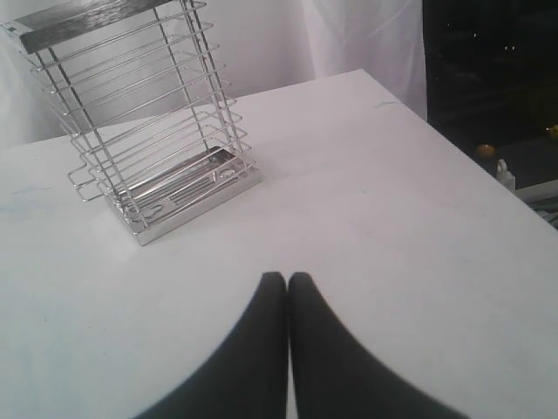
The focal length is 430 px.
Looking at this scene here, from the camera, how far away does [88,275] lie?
42.1cm

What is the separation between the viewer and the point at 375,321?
0.323 metres

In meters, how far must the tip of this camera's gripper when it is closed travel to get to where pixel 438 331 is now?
0.230

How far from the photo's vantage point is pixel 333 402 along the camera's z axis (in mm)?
61

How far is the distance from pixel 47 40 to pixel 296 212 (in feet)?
0.877

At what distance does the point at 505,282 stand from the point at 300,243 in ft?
0.567

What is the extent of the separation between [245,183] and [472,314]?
0.274 metres

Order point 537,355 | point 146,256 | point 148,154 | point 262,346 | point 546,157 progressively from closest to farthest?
point 262,346 → point 537,355 → point 146,256 → point 148,154 → point 546,157

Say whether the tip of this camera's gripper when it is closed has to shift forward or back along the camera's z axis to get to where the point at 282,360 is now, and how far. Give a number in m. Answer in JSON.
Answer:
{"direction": "back", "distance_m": 0.029}

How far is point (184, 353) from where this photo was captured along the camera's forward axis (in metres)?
0.328

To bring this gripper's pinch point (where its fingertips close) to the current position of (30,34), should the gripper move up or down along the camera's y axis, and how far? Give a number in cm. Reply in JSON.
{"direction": "up", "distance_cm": 14.8}

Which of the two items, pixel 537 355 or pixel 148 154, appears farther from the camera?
pixel 148 154

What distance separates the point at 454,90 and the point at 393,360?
2.013 m

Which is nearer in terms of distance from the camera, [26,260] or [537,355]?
[537,355]

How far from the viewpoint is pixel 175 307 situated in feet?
1.208

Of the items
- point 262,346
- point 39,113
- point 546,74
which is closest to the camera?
point 262,346

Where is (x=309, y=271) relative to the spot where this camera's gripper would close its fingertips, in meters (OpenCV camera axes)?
(0.026, 0.038, 0.256)

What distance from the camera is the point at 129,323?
1.187ft

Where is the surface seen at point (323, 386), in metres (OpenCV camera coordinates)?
(0.007, 0.030, 0.067)

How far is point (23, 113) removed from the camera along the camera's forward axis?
74.8cm

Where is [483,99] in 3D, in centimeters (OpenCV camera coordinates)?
(92.0, -40.7, 194.1)

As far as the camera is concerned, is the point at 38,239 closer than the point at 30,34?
No

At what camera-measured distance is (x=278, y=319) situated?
0.092 meters

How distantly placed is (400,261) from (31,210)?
1.464ft

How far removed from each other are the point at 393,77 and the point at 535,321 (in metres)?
0.566

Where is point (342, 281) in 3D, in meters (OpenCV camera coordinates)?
(0.054, 0.077, 0.361)

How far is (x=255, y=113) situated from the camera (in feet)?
2.218
